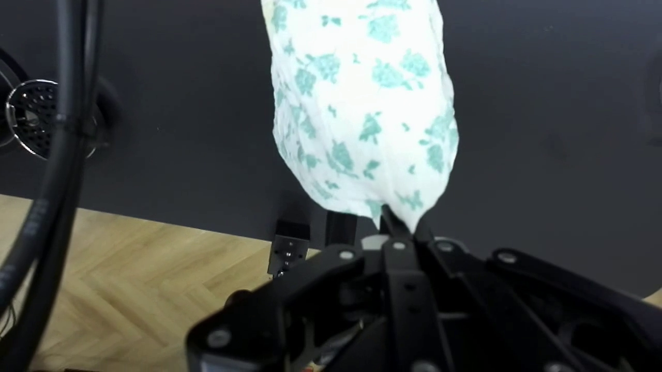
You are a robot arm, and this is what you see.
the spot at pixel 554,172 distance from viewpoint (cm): 48.9
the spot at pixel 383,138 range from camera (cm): 17.3
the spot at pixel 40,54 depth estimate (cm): 39.2
